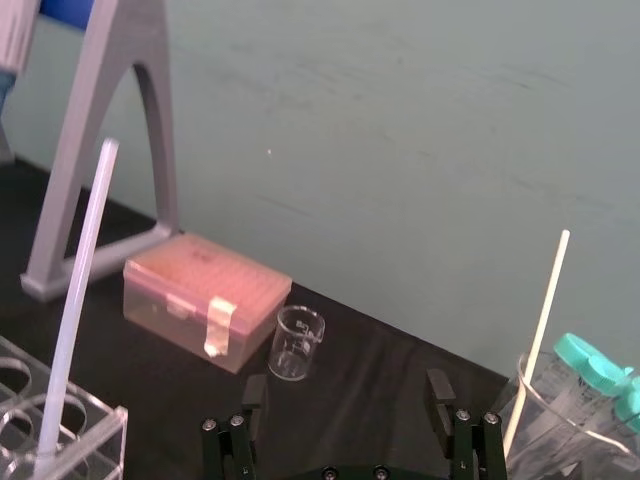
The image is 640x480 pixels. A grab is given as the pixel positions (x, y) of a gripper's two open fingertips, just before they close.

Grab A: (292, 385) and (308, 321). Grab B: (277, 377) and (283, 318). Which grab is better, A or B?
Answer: A

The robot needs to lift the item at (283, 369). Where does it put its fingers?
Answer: [[263, 357], [324, 347]]

